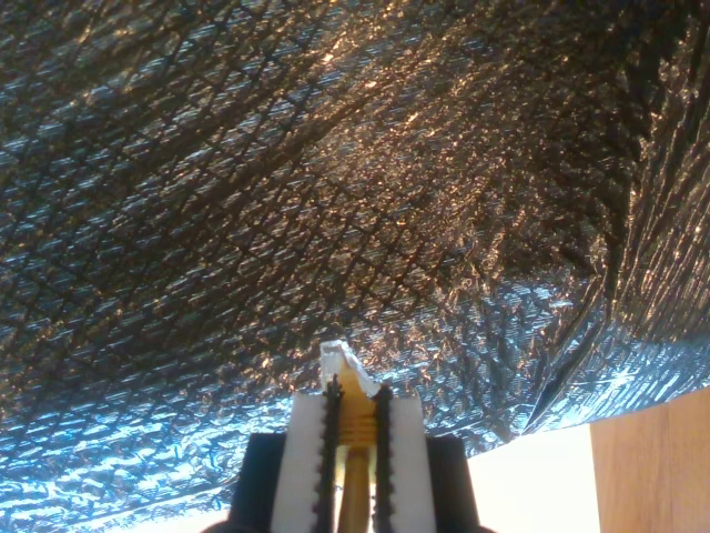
### Depth estimate for the spot at pixel (x=67, y=265), please.
A. 24.3cm
B. 14.1cm
A.

### What is the Euclidean distance between the spot at pixel (x=154, y=174) and the spot at pixel (x=215, y=339)?
A. 2.0cm
B. 6.4cm
C. 3.6cm
D. 1.1cm
B.

### Depth of the spot at pixel (x=303, y=42) from the viewer?
A. 80.7cm
B. 43.5cm
C. 23.4cm
C.

### Give me the depth of the spot at pixel (x=24, y=262).
A. 15.5cm
B. 24.2cm
B.

### Find the distance between the spot at pixel (x=59, y=121) and the camera.
A. 23.2cm
B. 58.6cm
C. 36.9cm
A.

### Estimate the camera's range to the spot at pixel (x=154, y=174).
A. 33.9cm
B. 24.0cm
B.

### Estimate the camera's range to the spot at pixel (x=215, y=339).
A. 15.7cm
B. 25.4cm
B.

